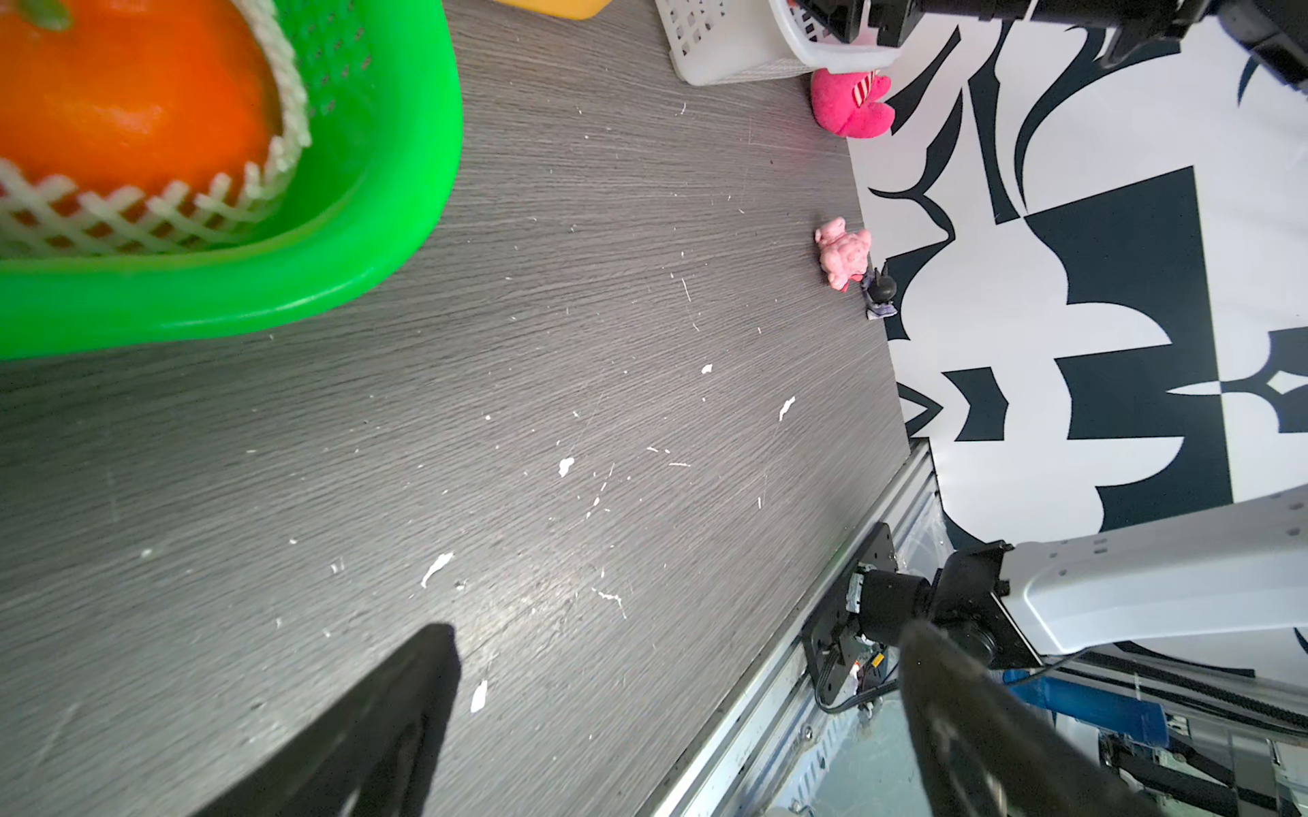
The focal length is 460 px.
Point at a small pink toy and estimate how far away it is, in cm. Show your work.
Pixel: (842, 251)
Opposite edges: (818, 259), (870, 248)
Apparent span = √((870 - 818)² + (259 - 248)²) = 53 px
Actual span ≈ 5.6 cm
Depth = focal length × actual span / apparent span = 460 × 5.6 / 53 = 48.6 cm
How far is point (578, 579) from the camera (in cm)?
24.9
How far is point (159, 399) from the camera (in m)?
0.146
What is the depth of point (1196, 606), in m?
0.284
